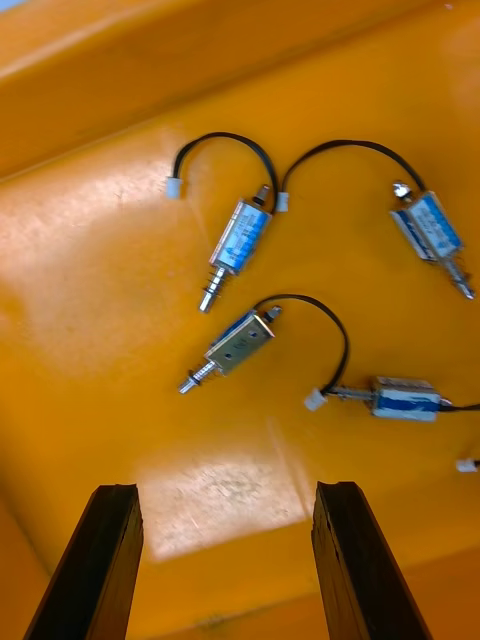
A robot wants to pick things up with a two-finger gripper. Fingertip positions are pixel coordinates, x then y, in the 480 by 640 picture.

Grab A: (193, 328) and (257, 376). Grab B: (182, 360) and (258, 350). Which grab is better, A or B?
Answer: A

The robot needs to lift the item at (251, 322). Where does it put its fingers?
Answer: [[193, 327], [245, 381]]

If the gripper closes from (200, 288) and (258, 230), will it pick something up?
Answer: No

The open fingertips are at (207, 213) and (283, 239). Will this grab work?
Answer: Yes

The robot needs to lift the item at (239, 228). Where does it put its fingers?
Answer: [[192, 240], [264, 279]]

